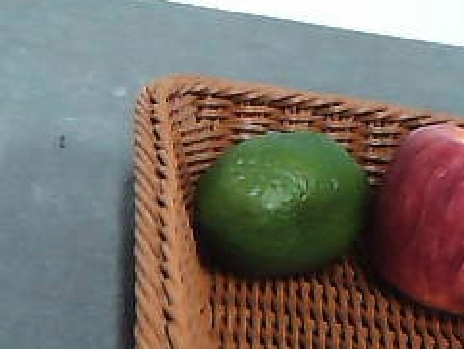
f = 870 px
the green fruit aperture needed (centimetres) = 7.0
